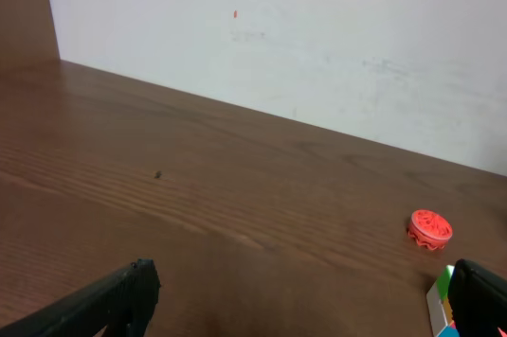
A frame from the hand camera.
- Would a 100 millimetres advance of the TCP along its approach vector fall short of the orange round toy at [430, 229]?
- Yes
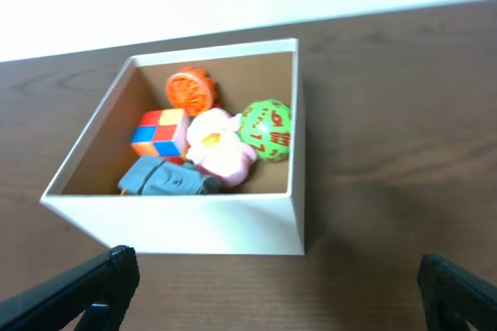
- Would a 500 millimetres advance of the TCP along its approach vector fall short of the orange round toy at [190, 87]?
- No
